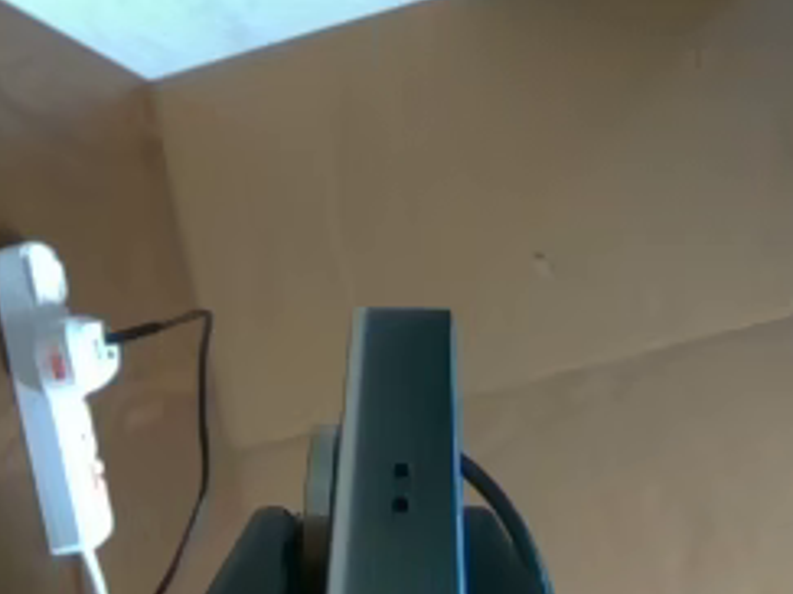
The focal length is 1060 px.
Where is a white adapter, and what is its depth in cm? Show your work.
Position in the image: (63, 357)
Opposite edges: (37, 242), (103, 539)
Size in pixels = √((103 − 37)² + (539 − 242)²) = 304 px
Actual size ≈ 20.5 cm
Depth = focal length × actual size ÷ size in pixels = 1060 × 20.5 ÷ 304 = 71.5 cm
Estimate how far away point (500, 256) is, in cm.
106.4
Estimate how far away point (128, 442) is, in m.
0.858
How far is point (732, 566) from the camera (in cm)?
99.3
